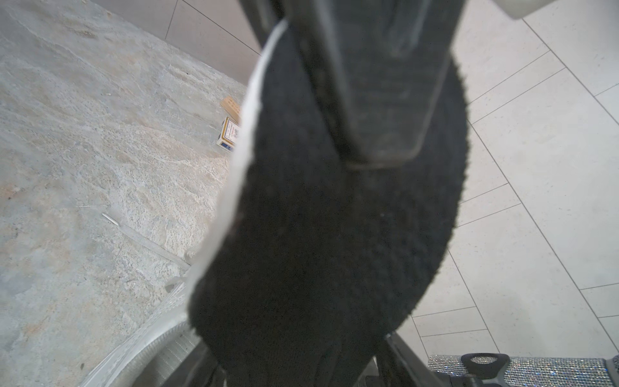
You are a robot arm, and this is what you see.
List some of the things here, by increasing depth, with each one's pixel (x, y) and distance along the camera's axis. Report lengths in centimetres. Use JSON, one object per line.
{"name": "small cardboard box", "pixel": [227, 138], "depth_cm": 39.9}
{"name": "small wooden block", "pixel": [232, 108], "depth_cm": 45.1}

